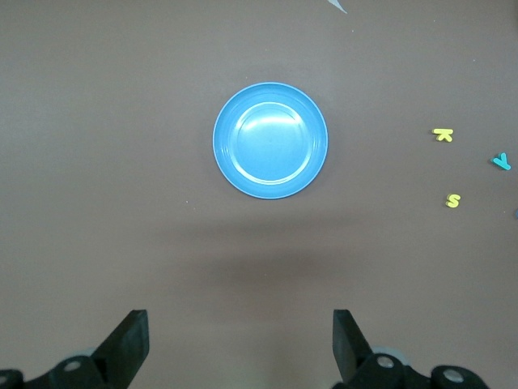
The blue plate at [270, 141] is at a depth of five hundred fifty-four millimetres.
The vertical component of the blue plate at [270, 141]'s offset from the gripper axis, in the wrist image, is one hundred twenty-seven millimetres up.
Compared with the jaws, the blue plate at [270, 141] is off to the right.
